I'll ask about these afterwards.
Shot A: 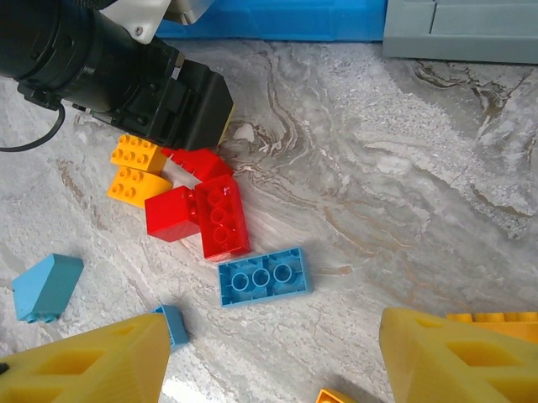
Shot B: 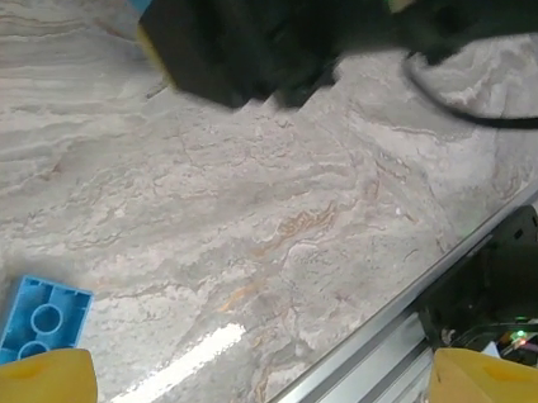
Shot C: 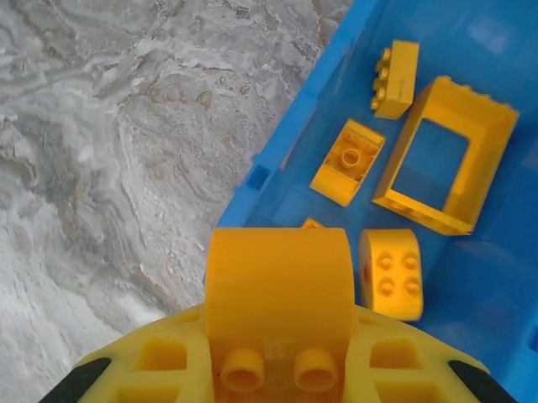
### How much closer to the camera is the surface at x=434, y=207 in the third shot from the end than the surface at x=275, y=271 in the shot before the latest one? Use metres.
0.082 meters.

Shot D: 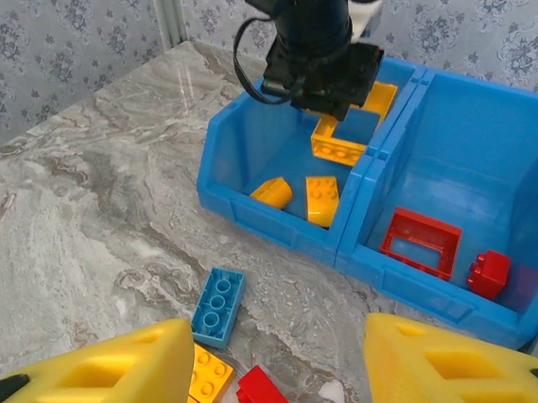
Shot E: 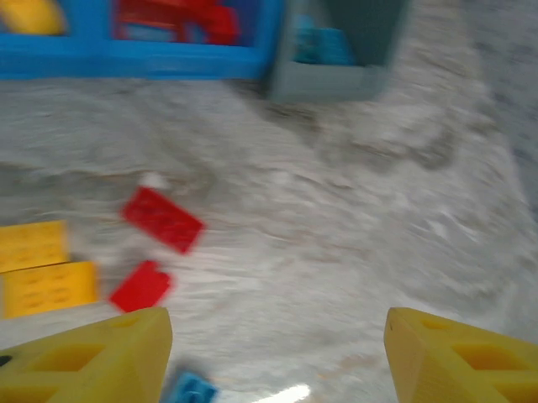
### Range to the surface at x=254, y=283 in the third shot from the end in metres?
~0.065 meters.

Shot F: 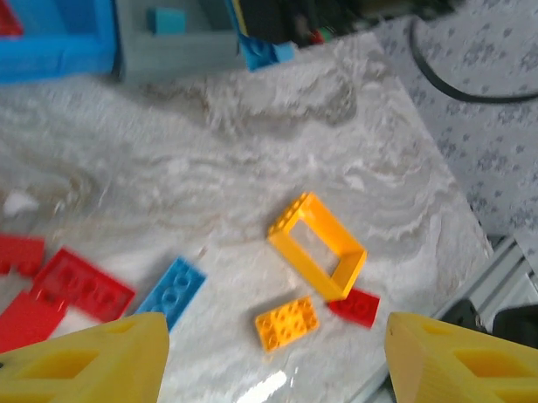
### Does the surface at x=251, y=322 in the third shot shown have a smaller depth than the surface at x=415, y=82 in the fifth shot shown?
Yes.

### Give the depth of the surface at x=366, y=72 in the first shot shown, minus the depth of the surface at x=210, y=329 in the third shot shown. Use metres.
0.219 meters.

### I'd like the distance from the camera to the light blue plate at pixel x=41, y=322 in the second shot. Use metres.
~0.215 meters.

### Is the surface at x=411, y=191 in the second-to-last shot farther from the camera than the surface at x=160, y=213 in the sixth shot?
Yes.

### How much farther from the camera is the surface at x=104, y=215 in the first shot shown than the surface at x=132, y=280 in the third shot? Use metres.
0.064 meters.

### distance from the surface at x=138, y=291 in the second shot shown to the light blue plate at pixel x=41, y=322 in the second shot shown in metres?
~0.056 meters.

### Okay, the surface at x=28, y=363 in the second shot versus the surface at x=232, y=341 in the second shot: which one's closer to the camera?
The surface at x=28, y=363 in the second shot.

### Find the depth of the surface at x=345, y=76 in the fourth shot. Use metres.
~0.320 meters.

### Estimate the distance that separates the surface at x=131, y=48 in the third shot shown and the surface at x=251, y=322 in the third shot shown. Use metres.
~0.295 meters.

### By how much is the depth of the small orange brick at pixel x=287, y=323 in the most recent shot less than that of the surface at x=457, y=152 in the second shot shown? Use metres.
0.128 meters.

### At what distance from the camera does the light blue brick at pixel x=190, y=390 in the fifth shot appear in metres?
~0.252 meters.

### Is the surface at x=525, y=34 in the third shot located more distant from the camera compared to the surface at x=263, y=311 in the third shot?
Yes.

